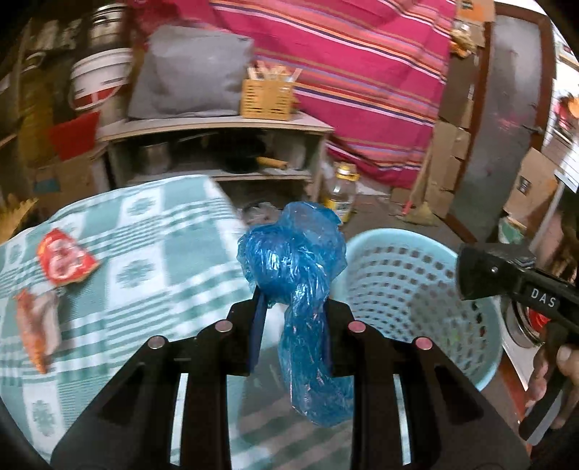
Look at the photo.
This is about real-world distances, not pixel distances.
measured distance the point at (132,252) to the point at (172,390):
24.4cm
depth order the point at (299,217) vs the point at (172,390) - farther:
The point at (299,217)
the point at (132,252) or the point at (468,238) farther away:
The point at (468,238)
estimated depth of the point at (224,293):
20.8cm
